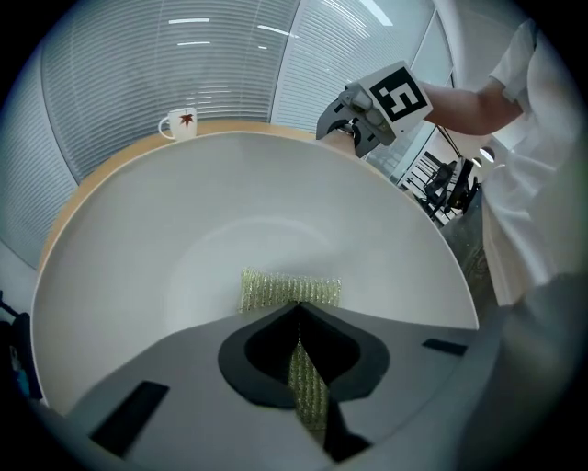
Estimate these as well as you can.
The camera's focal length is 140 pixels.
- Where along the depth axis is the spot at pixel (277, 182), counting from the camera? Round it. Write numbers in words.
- Six inches
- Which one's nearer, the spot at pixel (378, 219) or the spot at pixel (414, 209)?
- The spot at pixel (414, 209)
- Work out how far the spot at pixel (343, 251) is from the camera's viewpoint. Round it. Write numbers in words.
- Six inches
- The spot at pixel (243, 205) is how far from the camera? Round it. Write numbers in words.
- Six inches
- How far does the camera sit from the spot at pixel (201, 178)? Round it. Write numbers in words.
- Five inches
